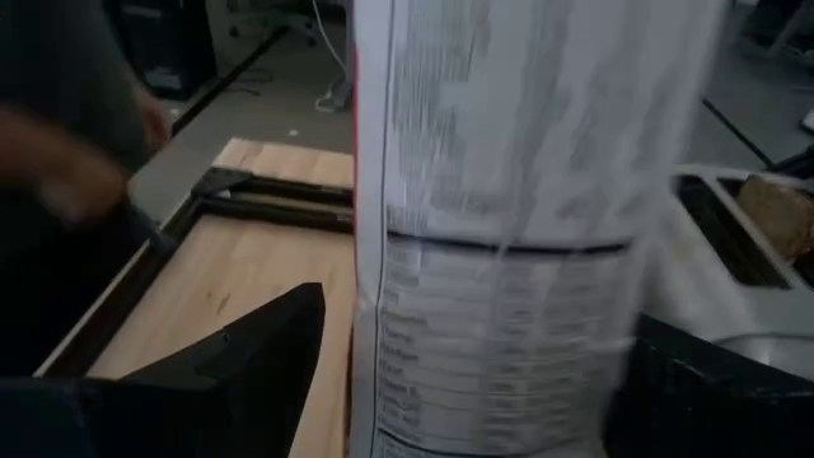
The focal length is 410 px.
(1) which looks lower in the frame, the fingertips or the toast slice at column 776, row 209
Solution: the fingertips
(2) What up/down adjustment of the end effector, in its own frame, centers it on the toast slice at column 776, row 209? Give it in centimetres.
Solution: down: 4.1
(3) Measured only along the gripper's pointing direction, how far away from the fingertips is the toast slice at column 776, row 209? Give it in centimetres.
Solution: 22.7
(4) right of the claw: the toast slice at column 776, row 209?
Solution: yes
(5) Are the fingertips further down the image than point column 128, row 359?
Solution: no
